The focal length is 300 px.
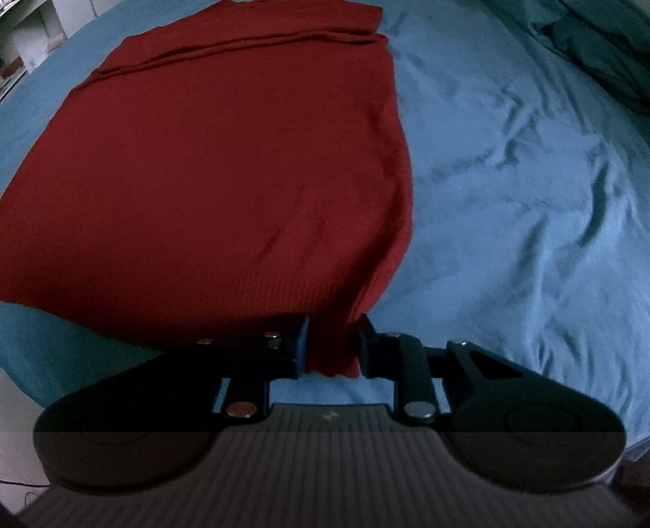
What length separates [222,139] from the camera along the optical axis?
191 millimetres

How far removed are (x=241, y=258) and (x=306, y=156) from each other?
0.253ft

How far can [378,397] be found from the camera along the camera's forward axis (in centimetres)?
12.8

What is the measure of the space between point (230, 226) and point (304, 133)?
0.083 metres

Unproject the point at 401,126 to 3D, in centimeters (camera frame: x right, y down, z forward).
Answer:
(5.0, -9.4, 19.9)

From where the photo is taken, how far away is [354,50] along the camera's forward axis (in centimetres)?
24.6

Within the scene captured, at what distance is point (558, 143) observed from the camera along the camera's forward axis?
0.222m

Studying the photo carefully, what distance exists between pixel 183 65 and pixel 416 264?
308 mm

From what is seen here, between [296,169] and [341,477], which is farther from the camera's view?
[296,169]

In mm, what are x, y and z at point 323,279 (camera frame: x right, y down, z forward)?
(-3, 10, 141)

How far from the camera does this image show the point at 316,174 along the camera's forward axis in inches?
6.91

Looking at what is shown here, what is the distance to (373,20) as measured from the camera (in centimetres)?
30.9

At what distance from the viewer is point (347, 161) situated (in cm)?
18.3

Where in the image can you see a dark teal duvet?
(601, 36)

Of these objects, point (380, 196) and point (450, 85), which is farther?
point (450, 85)

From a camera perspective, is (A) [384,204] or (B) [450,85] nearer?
(A) [384,204]

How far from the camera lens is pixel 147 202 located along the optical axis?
169 mm

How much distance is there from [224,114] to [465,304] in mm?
212
